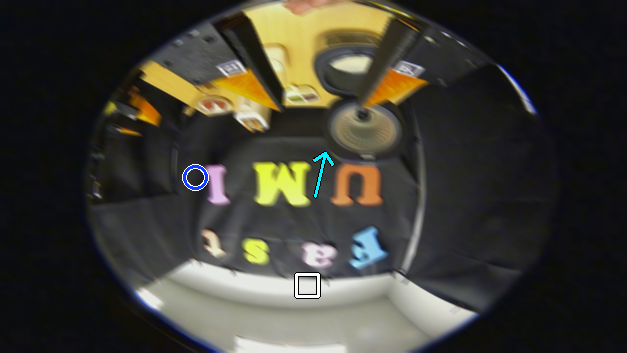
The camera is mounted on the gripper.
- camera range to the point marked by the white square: 93.7 cm
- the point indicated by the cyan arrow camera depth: 89.9 cm
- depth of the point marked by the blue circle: 82.9 cm
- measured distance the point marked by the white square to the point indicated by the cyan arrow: 113.6 cm
